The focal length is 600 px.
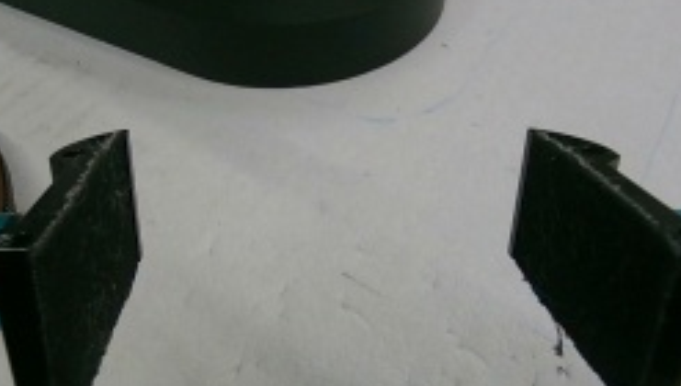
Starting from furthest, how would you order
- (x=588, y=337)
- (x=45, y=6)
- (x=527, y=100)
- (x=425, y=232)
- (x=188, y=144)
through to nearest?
(x=45, y=6), (x=527, y=100), (x=188, y=144), (x=425, y=232), (x=588, y=337)

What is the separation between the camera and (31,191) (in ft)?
0.658

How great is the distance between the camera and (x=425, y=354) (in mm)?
165

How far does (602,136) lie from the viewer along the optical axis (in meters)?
0.226

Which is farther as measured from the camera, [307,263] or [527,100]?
[527,100]

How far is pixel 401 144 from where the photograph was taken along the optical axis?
0.723ft

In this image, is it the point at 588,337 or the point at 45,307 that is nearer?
the point at 45,307

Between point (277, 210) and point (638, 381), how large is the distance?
0.432 feet

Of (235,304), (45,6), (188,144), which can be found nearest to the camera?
(235,304)

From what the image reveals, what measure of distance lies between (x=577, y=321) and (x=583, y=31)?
0.680 ft

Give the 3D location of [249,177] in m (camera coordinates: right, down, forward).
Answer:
(-0.032, -0.005, 0.208)

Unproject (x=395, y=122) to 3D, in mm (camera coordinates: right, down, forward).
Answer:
(20, -26, 229)

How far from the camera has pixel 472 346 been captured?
0.549 ft

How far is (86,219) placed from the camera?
8.6 centimetres

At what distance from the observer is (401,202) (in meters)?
0.202

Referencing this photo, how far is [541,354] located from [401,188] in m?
0.068

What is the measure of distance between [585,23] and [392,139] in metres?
0.116

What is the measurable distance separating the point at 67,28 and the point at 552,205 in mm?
245

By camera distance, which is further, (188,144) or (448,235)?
(188,144)

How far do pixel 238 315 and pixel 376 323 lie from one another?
1.55 inches

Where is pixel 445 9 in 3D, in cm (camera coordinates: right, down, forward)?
(4.7, -8.4, 28.2)

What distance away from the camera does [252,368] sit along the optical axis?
16.0 cm

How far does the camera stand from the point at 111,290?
95 millimetres
